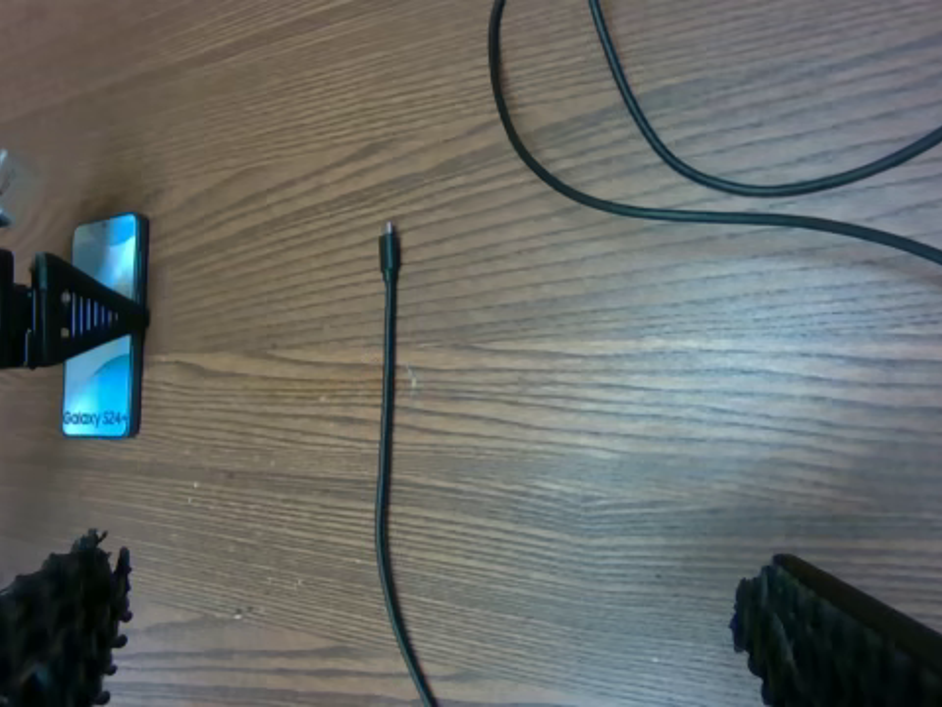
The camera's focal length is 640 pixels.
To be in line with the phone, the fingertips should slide 9.7in left.
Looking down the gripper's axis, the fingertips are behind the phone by 14.5in.
